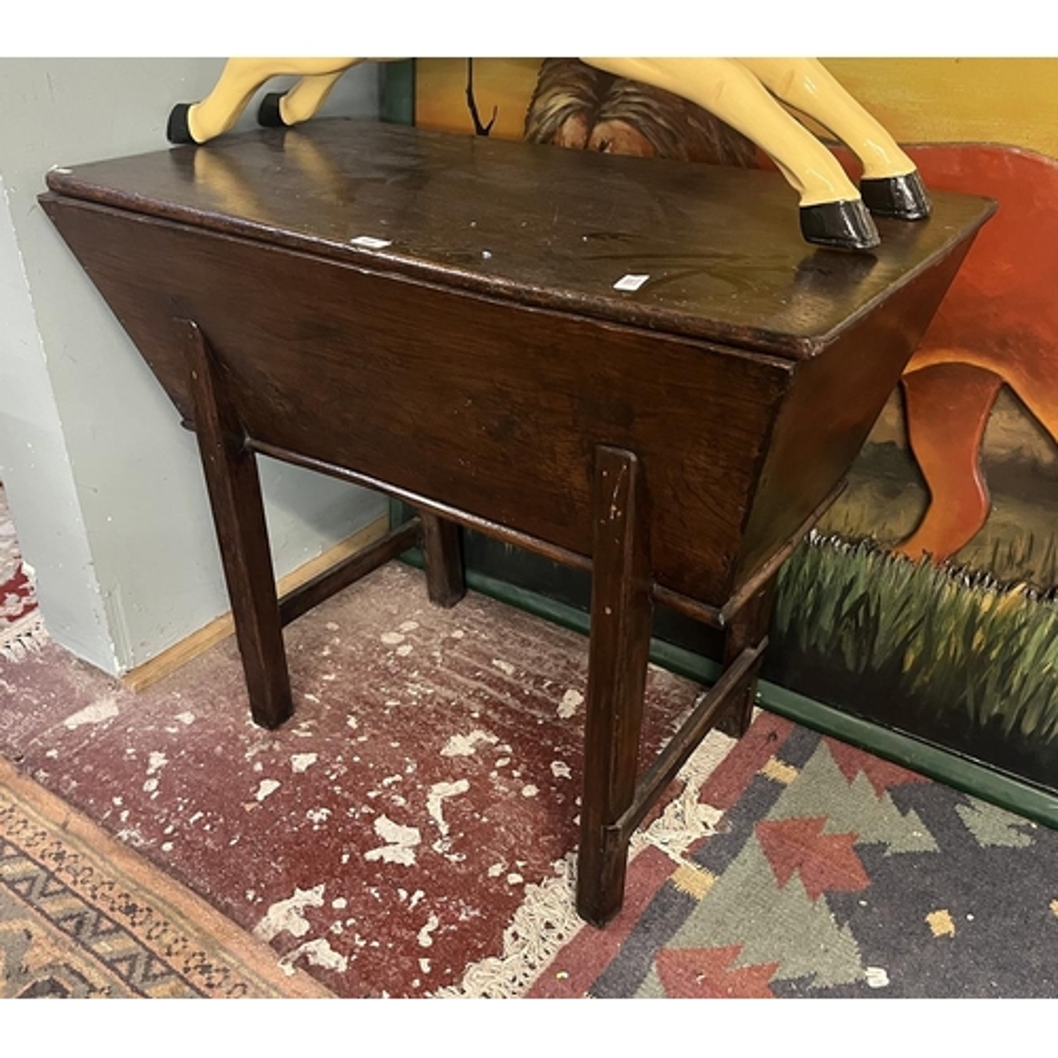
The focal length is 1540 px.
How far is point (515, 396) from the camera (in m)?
1.577
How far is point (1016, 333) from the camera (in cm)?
185.7
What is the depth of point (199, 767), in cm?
211.2
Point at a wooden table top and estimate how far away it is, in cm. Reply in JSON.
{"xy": [538, 227], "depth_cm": 164.5}
